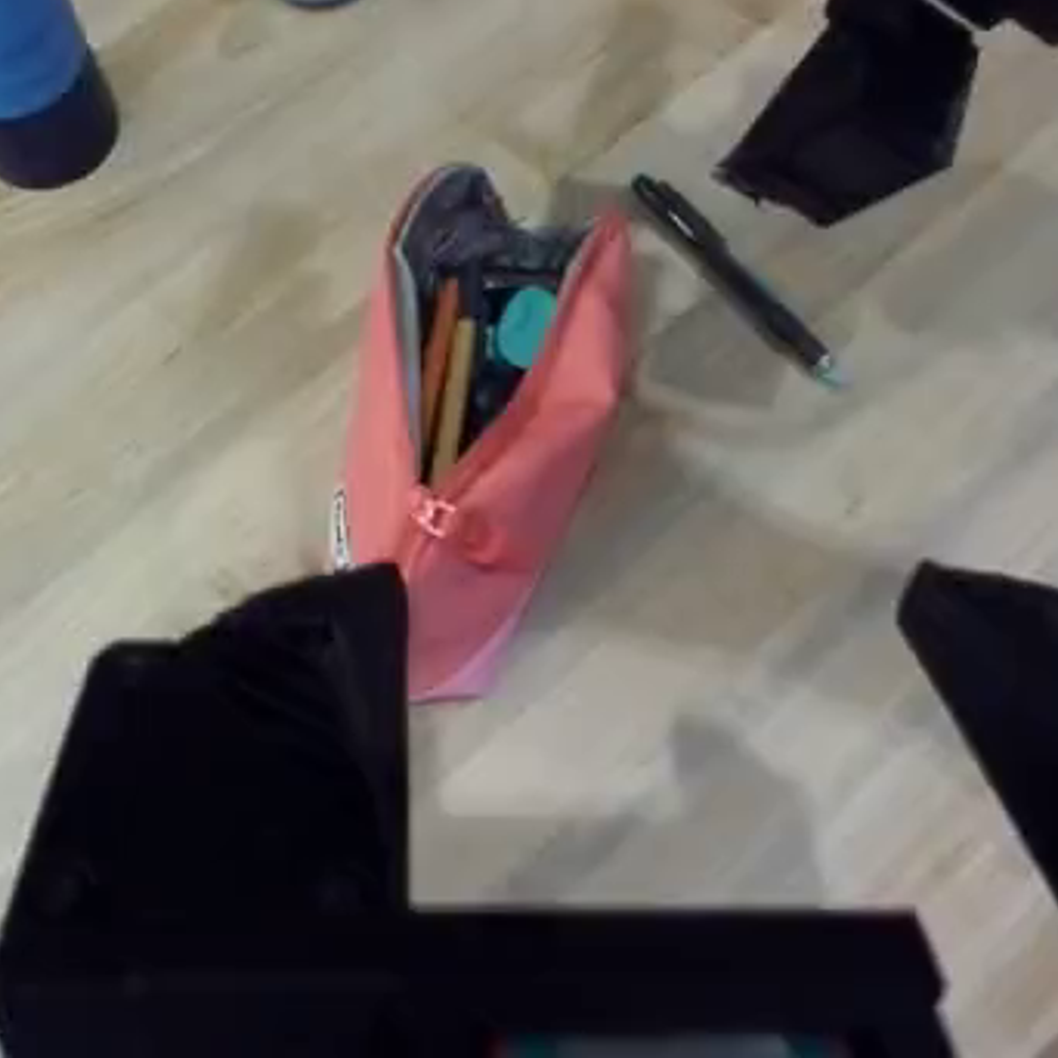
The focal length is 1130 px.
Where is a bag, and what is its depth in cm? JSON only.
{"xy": [465, 521], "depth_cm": 42.5}
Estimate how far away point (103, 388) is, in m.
0.540
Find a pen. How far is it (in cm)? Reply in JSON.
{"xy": [672, 211], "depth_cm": 55.0}
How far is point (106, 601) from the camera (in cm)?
50.8
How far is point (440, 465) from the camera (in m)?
0.481
